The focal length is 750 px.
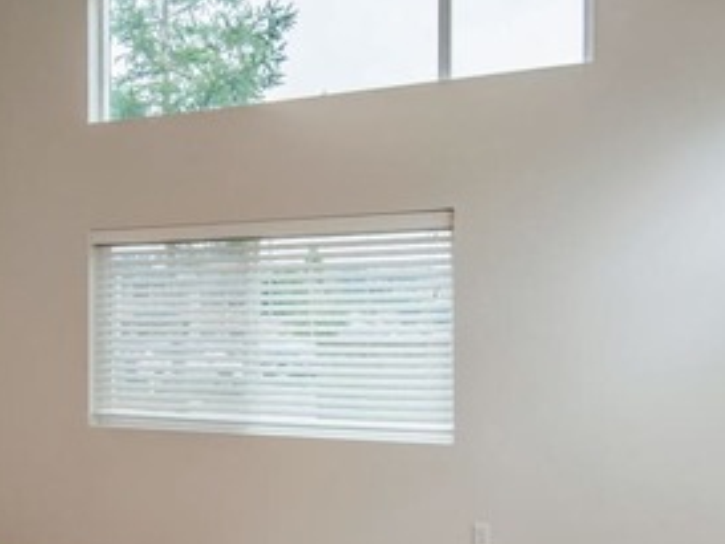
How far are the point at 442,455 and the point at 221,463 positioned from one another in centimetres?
111

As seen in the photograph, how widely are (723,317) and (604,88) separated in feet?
3.49

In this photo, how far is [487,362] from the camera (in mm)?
3493

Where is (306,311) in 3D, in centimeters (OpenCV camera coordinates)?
(-30, 21, 378)

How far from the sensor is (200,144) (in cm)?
388

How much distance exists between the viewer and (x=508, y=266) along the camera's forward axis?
351 centimetres

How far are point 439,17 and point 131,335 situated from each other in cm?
226

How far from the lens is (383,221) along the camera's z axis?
3.64 m

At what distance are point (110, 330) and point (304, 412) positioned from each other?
122 cm

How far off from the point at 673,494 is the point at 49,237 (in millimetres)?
3315

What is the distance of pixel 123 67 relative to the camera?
4.16 meters

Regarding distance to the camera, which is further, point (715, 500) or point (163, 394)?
point (163, 394)

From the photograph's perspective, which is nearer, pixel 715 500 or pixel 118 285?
pixel 715 500

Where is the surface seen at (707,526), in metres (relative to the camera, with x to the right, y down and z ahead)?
(1.36, 1.05, 3.27)

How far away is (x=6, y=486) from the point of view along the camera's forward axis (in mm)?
4024

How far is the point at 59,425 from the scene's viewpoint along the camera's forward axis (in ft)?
13.0

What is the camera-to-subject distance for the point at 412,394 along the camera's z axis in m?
3.62

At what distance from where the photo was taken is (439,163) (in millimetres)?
3598

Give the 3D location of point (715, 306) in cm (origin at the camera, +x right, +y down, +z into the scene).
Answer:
(139, 16, 334)

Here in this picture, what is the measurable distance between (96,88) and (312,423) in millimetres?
2225

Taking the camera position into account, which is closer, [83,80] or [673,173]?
[673,173]
